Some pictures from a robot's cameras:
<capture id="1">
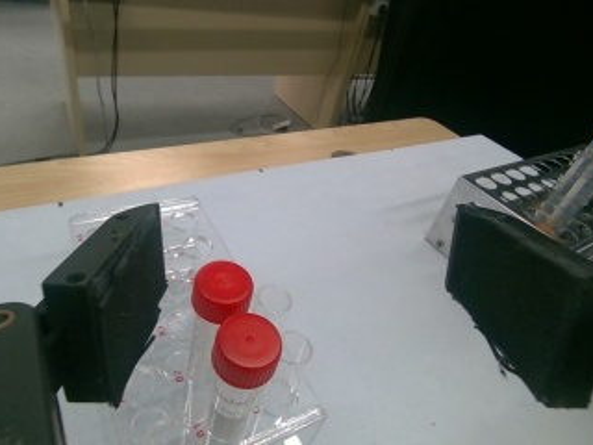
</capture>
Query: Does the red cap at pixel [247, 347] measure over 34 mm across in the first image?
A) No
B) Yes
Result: A
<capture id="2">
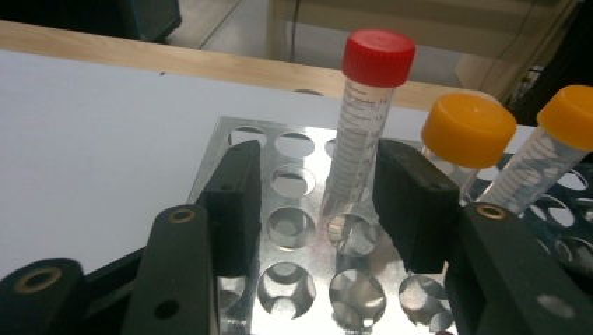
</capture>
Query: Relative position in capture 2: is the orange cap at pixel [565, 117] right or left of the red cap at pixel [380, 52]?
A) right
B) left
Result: A
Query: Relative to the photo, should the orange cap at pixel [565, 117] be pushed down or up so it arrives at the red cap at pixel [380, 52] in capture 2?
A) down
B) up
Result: B
